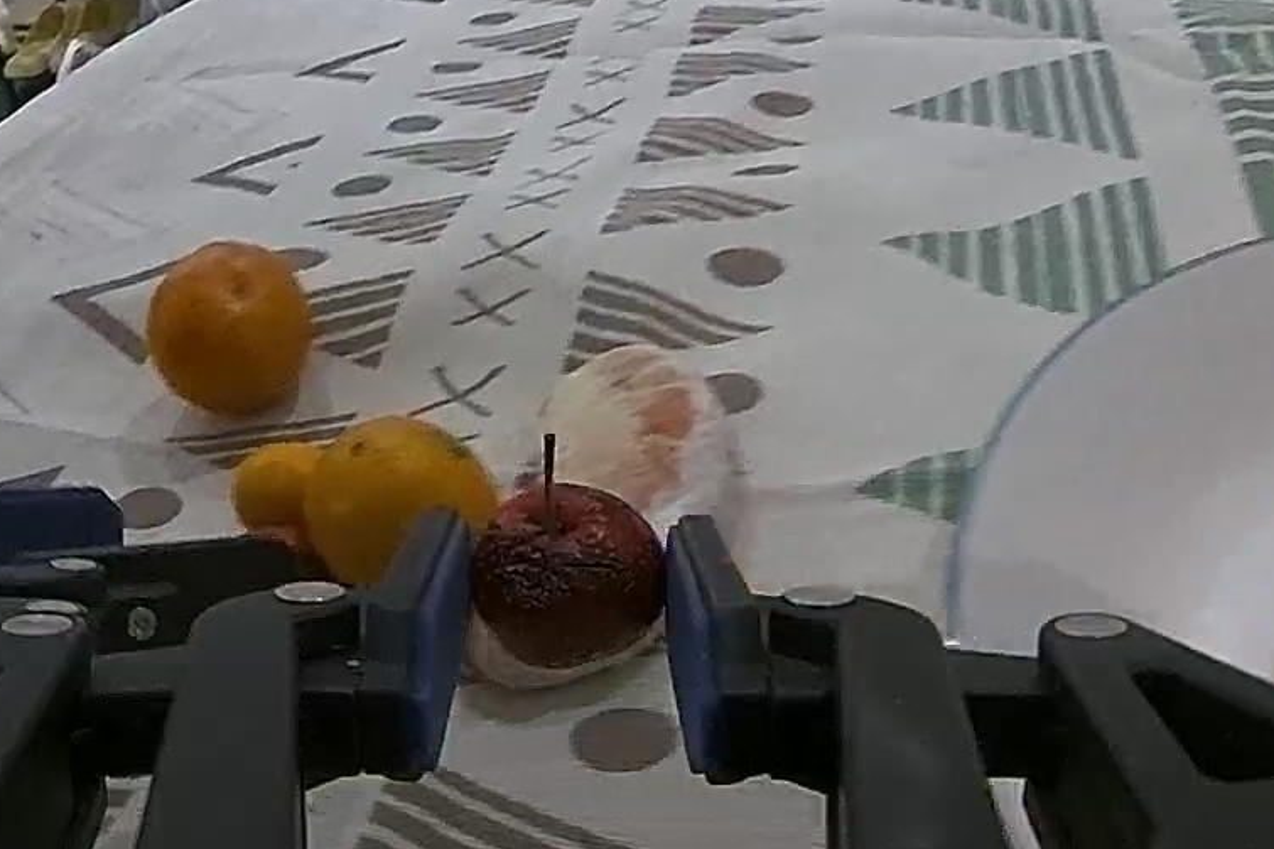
Which object, the small dark red apple or the small orange at pixel (x=226, y=316), has more distance to the camera?
(A) the small dark red apple (B) the small orange

B

How broad is the small orange at pixel (x=226, y=316)?
(A) 2.8 inches (B) 0.9 inches (C) 0.5 inches (D) 1.6 inches

D

